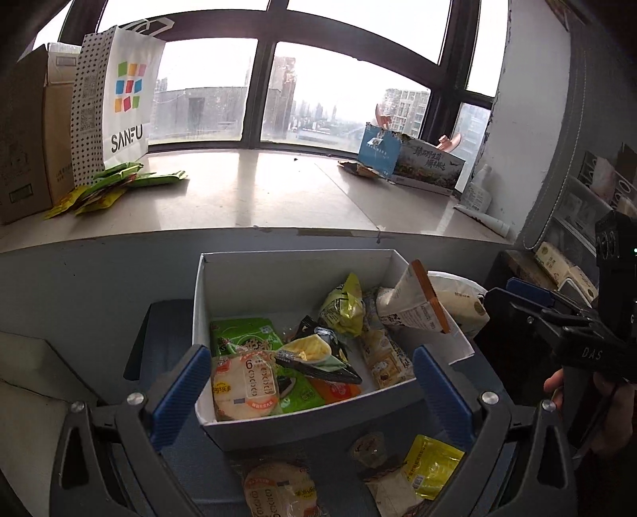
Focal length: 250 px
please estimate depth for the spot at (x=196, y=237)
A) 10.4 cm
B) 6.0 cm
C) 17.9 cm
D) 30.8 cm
D) 30.8 cm
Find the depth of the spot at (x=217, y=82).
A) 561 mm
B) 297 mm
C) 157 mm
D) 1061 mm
A) 561 mm
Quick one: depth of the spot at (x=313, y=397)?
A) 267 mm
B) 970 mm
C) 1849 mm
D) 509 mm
A) 267 mm
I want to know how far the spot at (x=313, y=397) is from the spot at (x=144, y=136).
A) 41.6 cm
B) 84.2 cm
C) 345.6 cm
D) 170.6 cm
B) 84.2 cm
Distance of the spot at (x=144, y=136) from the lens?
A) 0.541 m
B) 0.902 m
A) 0.541 m
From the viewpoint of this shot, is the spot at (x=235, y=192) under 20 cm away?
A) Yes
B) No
B) No
